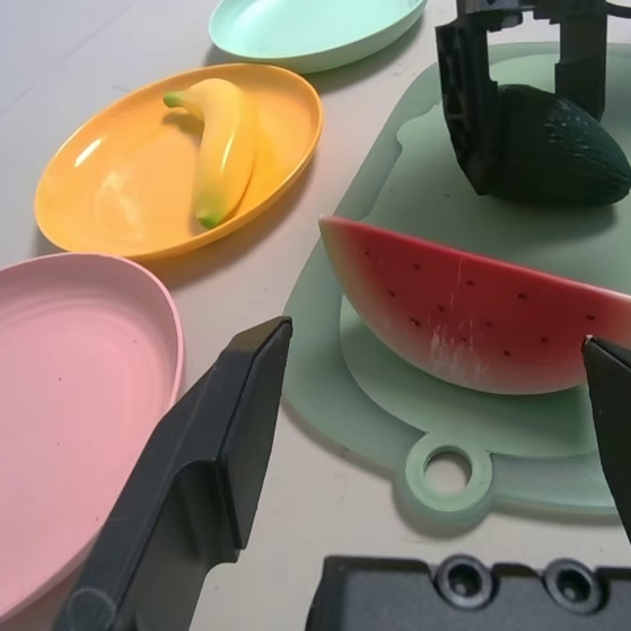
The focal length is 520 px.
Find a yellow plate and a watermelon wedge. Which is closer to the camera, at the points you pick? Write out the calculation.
Yellow plate: at (115, 189), depth ≈ 35.5 cm
Watermelon wedge: at (489, 325), depth ≈ 18.4 cm
Comparison: 18.4 < 35.5
Closer: watermelon wedge
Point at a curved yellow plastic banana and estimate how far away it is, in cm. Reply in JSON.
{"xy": [214, 101], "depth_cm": 34.9}
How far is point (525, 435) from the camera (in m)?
0.200
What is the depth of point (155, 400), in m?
0.241
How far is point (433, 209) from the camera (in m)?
0.296
